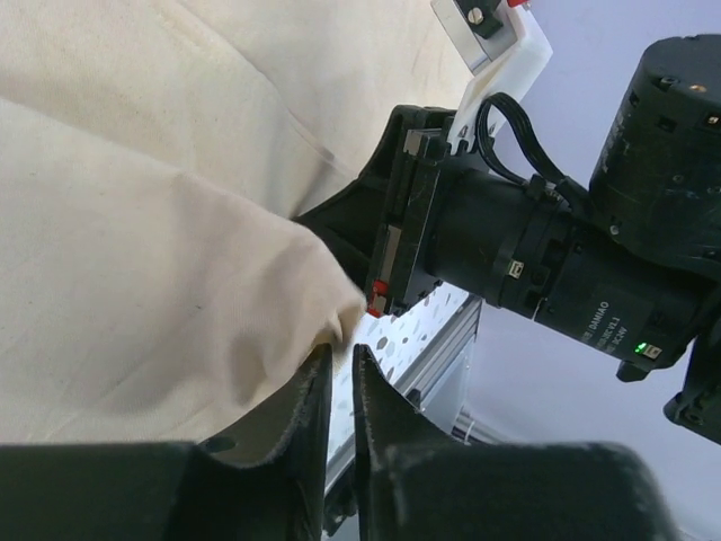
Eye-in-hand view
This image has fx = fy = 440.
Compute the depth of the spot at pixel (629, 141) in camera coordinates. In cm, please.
Around 13.3cm
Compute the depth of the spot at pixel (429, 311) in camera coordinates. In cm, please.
Around 55.2cm
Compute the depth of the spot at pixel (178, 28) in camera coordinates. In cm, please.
Around 18.2cm
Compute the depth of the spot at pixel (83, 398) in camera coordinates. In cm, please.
Around 20.1cm
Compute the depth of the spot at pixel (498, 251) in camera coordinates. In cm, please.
Around 18.5cm
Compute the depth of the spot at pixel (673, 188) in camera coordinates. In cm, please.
Around 12.8cm
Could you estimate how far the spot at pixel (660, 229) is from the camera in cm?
Around 13.7cm
